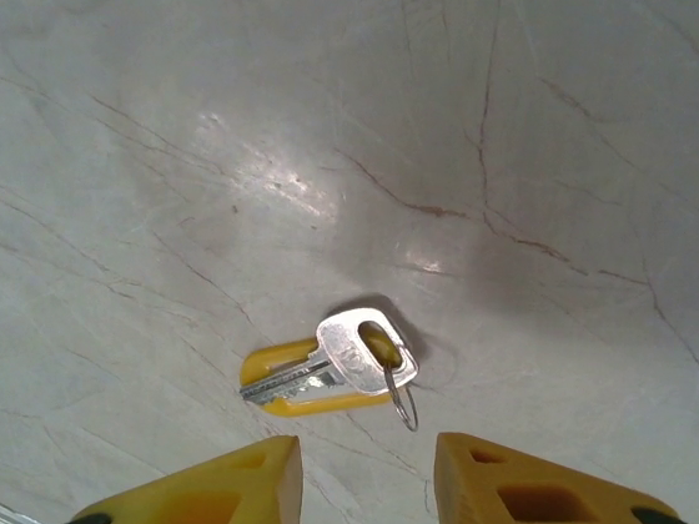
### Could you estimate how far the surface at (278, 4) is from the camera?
8.8 centimeters

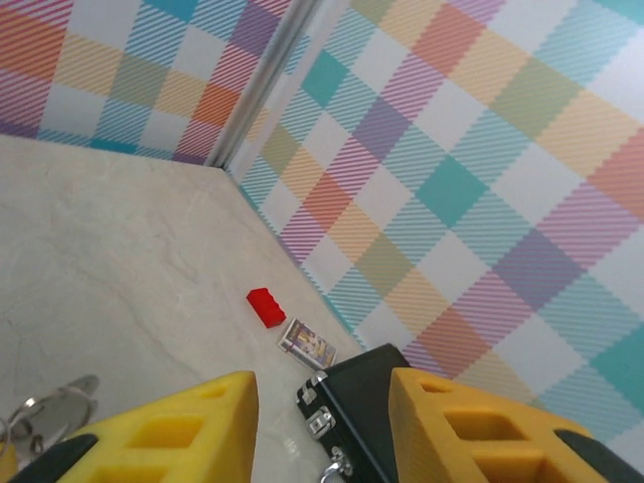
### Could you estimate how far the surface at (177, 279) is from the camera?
57.7 centimeters

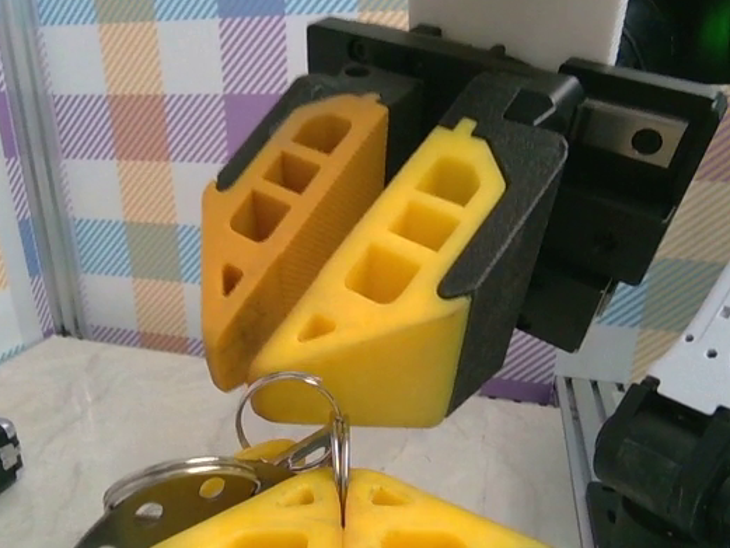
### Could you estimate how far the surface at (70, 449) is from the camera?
53.4 centimeters

